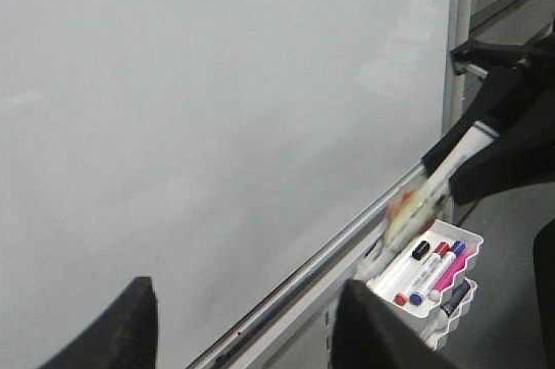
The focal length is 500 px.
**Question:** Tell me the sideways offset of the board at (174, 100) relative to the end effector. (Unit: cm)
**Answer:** 4.5 cm left.

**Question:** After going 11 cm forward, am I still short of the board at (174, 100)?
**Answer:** Yes.

